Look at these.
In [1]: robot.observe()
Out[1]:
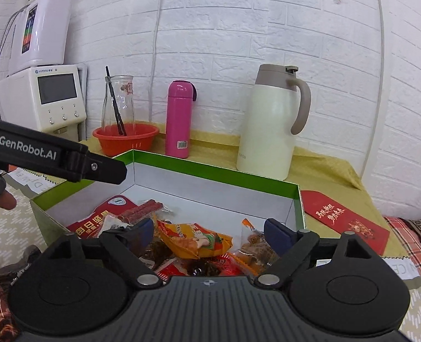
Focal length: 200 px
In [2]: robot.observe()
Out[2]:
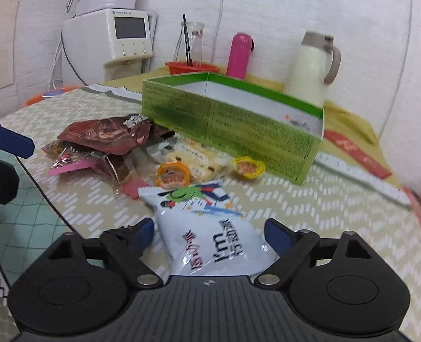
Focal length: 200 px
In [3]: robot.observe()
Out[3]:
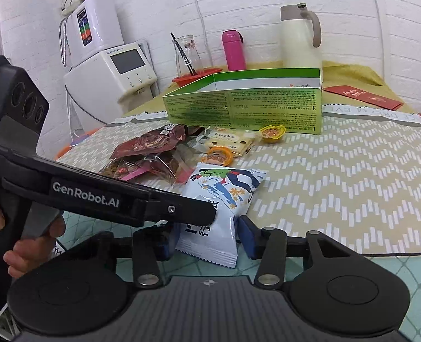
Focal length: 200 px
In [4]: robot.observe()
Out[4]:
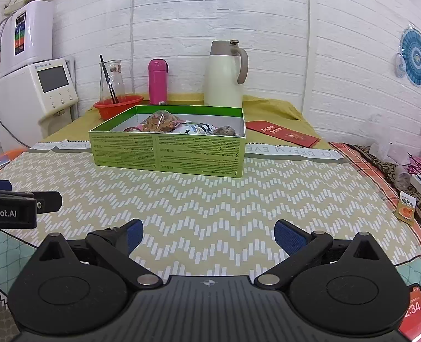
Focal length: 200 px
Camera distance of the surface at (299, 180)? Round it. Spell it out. Thirteen inches.
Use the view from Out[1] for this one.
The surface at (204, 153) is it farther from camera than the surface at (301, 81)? Yep.
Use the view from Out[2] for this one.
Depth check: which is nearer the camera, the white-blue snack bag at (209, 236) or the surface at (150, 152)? The white-blue snack bag at (209, 236).
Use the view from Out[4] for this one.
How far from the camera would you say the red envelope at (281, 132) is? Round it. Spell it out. Twenty-one inches.
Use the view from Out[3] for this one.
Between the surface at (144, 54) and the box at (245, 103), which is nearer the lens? The box at (245, 103).
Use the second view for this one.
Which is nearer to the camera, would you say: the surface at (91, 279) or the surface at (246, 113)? The surface at (91, 279).
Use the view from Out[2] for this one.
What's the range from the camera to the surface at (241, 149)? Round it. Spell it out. Ten inches.
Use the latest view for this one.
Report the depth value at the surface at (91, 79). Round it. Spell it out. Twenty-eight inches.
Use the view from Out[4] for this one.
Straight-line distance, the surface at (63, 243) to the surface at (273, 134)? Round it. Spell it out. Twenty-one inches.
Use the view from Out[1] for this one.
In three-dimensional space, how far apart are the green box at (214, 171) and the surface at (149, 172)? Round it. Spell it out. Five inches.
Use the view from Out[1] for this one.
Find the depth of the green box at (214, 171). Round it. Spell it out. Twelve inches.
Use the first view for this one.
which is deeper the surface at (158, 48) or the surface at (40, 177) The surface at (158, 48).
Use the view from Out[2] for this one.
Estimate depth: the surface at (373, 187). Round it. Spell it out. Eleven inches.
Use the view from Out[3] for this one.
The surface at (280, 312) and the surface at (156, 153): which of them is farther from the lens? The surface at (156, 153).
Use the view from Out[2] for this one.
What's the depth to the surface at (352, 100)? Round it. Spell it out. Twenty-one inches.
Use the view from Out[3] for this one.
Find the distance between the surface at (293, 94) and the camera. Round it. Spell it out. Ten inches.
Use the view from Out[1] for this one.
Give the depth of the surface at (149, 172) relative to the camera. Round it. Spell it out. Fourteen inches.
